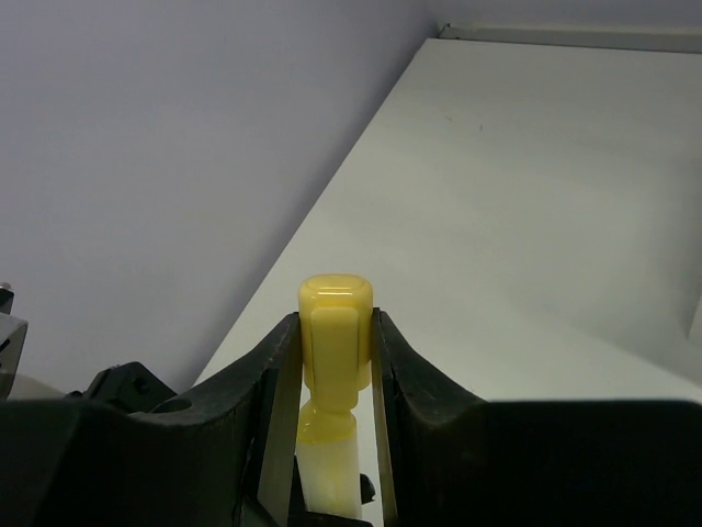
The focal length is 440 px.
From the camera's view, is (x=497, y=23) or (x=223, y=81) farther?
(x=497, y=23)

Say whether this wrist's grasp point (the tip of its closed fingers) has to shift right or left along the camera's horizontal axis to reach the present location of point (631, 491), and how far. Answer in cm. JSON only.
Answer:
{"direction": "right", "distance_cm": 2.5}

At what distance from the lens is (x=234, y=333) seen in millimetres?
626

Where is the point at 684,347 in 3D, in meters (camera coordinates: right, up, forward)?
(0.268, -0.065, 0.346)

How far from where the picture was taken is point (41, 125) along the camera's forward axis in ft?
1.376

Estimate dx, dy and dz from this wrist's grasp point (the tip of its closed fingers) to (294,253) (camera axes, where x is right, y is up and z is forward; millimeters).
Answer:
(-79, 39, 478)

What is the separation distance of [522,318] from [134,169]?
45.0cm

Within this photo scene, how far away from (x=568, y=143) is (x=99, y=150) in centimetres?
51.0

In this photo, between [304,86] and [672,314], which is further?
[304,86]

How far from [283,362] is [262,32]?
20.70 inches

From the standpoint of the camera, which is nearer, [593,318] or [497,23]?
[593,318]

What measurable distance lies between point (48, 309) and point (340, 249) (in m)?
0.352

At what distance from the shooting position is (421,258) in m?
0.512

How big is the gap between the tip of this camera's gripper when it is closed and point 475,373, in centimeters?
31.4

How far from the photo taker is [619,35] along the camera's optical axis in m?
0.507

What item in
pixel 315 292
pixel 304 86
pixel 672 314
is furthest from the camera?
pixel 304 86

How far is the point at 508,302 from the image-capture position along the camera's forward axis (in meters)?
0.437

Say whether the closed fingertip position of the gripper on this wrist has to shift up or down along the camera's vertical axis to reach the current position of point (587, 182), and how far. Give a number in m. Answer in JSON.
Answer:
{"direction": "up", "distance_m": 0.106}

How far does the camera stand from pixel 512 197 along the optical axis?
48.3 cm

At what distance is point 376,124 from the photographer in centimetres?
65.1

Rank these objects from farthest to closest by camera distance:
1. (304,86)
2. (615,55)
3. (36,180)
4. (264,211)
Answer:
(264,211), (304,86), (615,55), (36,180)

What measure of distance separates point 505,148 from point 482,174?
0.040 m

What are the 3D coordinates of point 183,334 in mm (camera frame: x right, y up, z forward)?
(-244, -97, 622)

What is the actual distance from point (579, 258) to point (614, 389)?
125 mm

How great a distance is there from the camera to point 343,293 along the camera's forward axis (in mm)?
132

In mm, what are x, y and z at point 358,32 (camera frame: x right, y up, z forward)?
(7, 328, 604)

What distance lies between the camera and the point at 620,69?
18.83 inches
